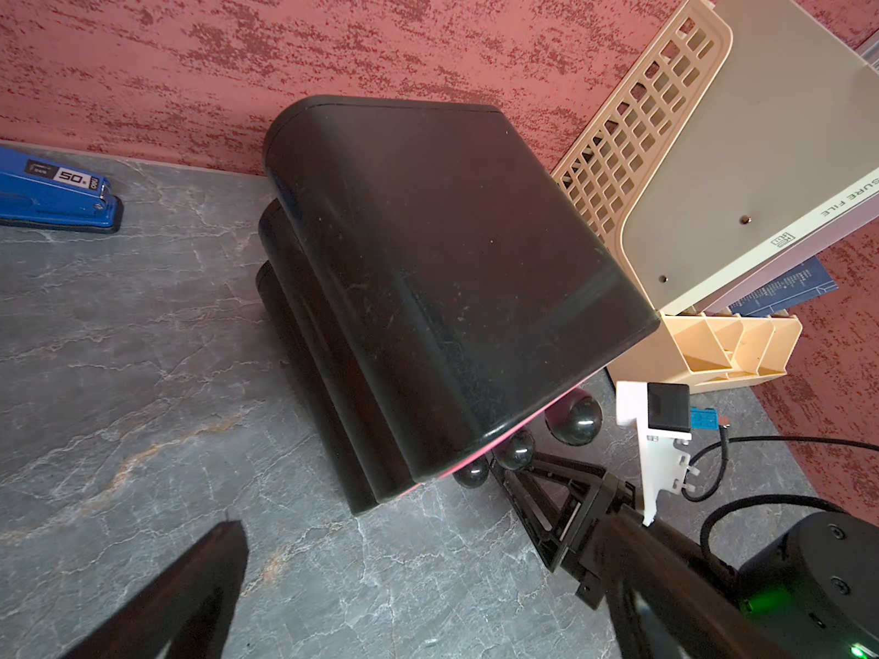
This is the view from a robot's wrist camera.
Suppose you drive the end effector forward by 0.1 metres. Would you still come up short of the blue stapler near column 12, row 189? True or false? true
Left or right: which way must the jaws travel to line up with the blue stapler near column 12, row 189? Left.
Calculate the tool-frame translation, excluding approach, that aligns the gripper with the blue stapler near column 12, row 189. Left by 0.298 metres and up by 0.050 metres.
